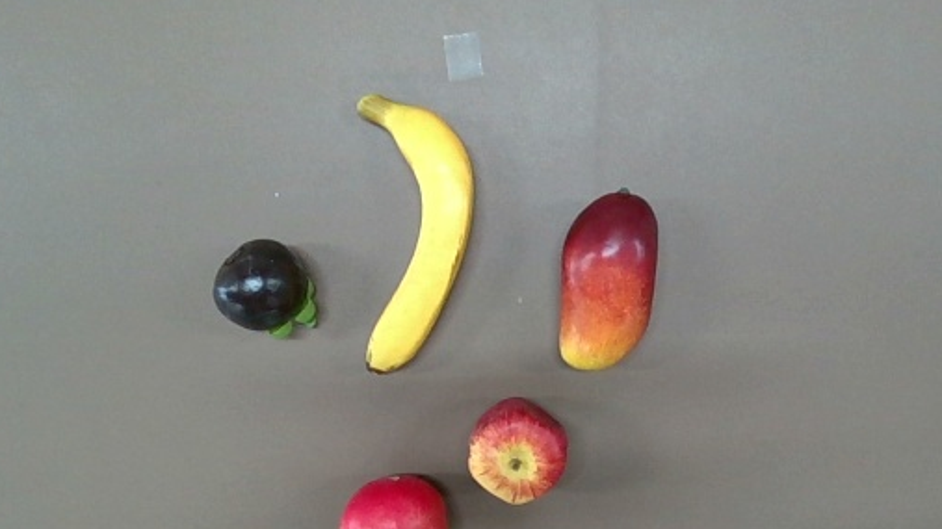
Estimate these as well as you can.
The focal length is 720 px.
The physical width of the apple at (517,440) comes out to 7 centimeters.
The banana lies at roughly 48 centimeters from the camera.
As far as I can tell, the apple at (517,440) is 48 centimeters from the camera.
